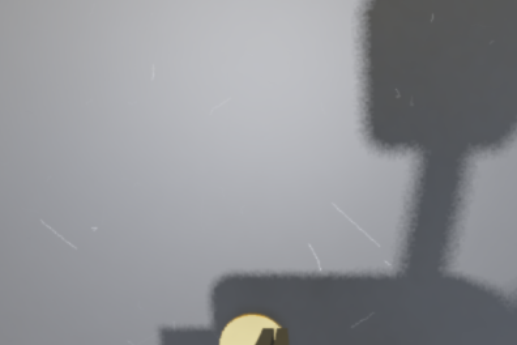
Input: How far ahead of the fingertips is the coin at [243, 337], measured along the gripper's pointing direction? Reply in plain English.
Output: That'd be 1.8 centimeters.
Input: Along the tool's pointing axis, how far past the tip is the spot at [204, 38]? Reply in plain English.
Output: 2.3 centimeters in the pointing direction.
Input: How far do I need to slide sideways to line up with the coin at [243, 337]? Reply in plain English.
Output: Best guess: 1.2 centimeters left.
